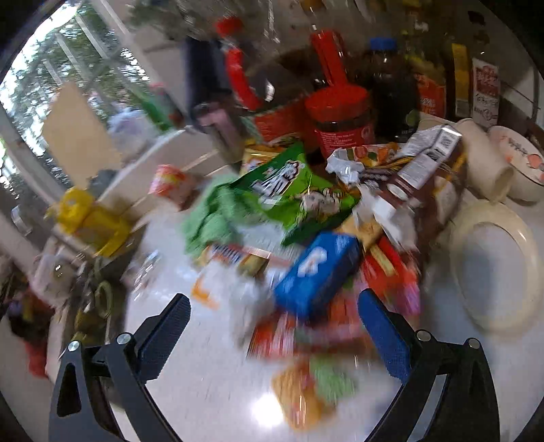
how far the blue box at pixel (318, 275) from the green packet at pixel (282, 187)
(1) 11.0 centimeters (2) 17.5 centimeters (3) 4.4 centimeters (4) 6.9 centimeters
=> 1
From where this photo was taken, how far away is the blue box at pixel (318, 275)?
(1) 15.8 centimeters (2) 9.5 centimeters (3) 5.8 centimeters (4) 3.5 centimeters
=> 1
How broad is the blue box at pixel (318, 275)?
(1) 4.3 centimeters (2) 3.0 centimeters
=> 1
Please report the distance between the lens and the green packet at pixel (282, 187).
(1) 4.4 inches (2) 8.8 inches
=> 2
